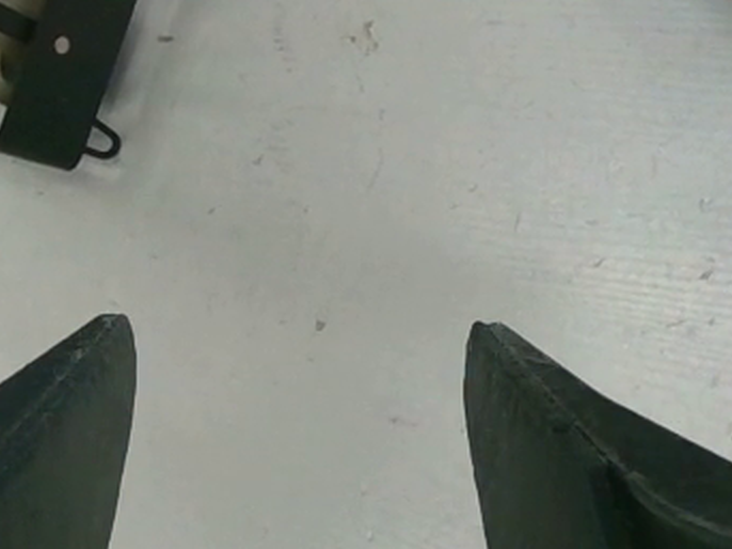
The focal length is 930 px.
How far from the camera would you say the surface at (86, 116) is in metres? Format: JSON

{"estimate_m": 0.456}

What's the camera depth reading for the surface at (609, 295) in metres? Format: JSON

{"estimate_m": 0.331}

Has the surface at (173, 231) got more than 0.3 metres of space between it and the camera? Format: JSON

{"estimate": true}

